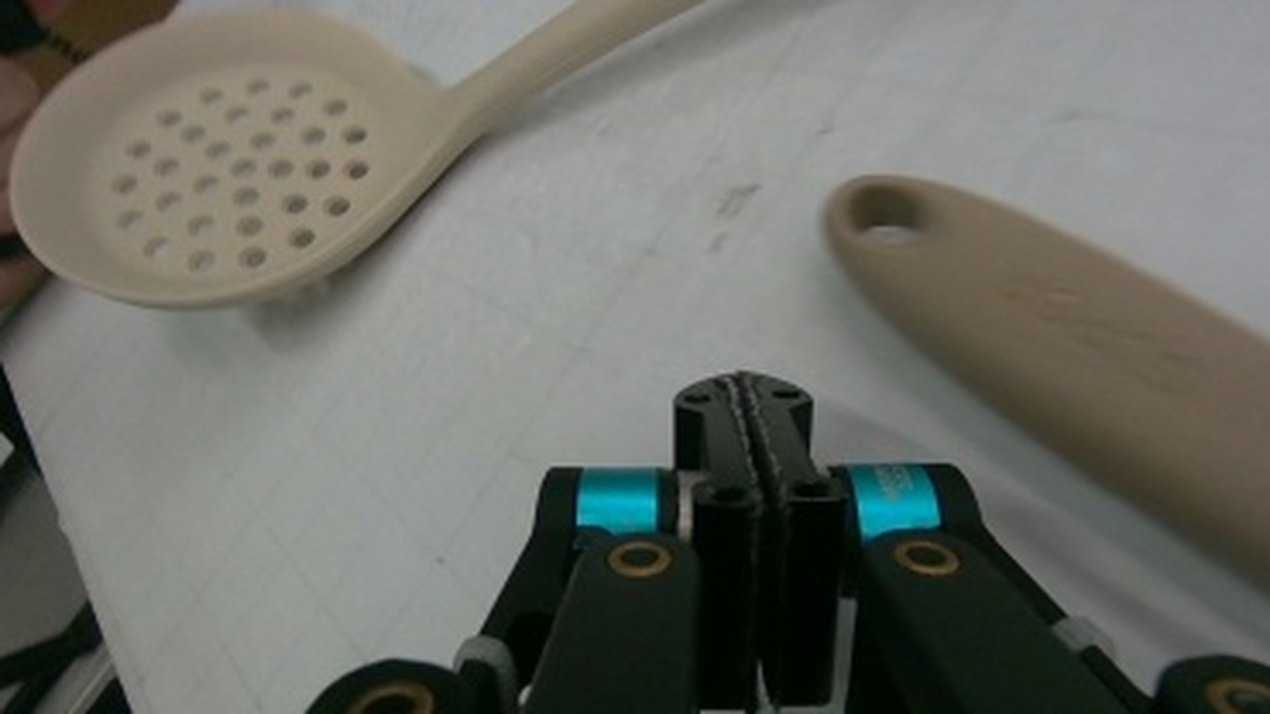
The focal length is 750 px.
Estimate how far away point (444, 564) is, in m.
0.140
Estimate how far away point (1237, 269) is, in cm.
9.5
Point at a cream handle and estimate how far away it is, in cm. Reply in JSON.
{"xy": [509, 94], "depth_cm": 17.6}
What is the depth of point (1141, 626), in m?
0.085
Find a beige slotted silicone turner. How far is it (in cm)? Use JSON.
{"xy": [1203, 420], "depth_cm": 9.0}
